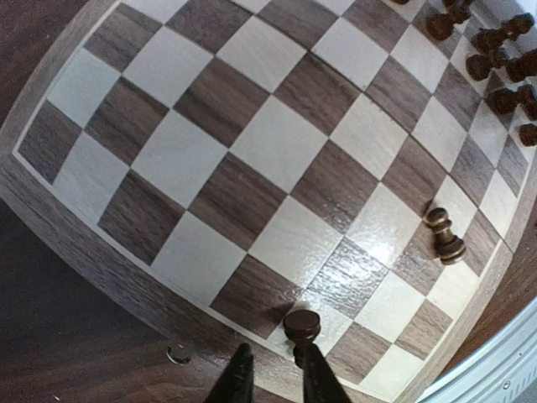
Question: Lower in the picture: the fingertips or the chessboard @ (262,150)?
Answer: In the picture, the fingertips appear lower than the chessboard @ (262,150).

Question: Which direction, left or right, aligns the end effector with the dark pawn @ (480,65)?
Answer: Looks like right.

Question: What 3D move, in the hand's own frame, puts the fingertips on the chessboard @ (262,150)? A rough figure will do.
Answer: It's 0.01 meters to the left, 0.06 meters up and 0.05 meters forward.

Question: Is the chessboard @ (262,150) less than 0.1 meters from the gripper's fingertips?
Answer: Yes.

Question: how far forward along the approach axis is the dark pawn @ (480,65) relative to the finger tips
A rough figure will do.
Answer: Roughly 0.08 meters.

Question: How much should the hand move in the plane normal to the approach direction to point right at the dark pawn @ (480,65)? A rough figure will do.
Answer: In the end effector's frame, pointing the fingers straight at the dark pawn @ (480,65) calls for a shift of 0.11 meters to the right and 0.11 meters up.

